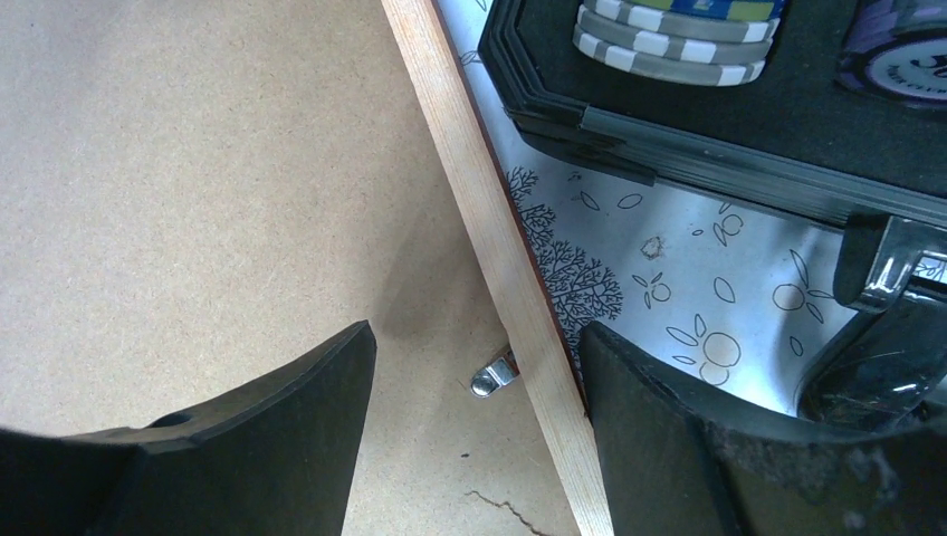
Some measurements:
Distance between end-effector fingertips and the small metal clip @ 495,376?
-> 1.5 centimetres.
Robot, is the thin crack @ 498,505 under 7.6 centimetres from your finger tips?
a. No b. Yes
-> b
